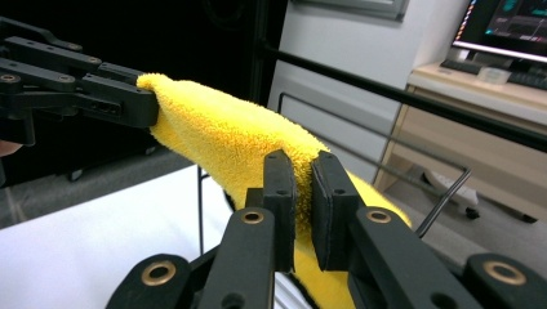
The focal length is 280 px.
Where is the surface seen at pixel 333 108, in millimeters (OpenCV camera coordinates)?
(339, -255, 1575)

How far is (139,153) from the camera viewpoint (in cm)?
175.9

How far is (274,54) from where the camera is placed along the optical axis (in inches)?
54.03

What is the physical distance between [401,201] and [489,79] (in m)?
0.772

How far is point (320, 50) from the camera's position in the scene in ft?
4.992

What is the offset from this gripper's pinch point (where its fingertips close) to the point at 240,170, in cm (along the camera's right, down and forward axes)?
(-2.4, 0.1, 2.2)

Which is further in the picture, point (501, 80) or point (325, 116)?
point (325, 116)

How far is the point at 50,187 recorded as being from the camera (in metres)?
1.415

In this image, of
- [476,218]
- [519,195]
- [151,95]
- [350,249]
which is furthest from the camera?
[476,218]

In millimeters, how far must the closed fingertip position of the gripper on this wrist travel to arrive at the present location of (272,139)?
16

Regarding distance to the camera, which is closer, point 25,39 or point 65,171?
point 25,39

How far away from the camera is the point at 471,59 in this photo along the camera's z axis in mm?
1435

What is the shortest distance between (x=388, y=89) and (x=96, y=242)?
0.972 m

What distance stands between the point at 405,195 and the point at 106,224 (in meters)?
1.631

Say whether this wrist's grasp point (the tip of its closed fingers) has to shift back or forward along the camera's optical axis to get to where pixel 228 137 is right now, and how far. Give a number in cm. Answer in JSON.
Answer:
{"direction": "forward", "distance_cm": 1.9}

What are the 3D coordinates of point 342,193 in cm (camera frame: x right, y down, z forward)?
(2.0, 1.1, 7.9)

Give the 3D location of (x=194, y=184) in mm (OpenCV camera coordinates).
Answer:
(-161, 62, 571)

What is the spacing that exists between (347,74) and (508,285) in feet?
3.817

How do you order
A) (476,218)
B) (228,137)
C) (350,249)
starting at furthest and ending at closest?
(476,218) > (228,137) > (350,249)

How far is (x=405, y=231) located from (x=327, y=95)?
62.12 inches

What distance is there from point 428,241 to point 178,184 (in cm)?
130.5

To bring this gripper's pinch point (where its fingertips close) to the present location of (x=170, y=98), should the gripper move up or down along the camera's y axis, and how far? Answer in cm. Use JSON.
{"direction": "up", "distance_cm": 3.9}

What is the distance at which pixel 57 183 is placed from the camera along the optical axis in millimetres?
1445

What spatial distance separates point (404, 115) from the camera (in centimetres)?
134.0

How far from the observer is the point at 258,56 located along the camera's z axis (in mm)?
1445

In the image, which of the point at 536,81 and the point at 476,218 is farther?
the point at 476,218

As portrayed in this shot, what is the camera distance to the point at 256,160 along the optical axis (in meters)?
0.125
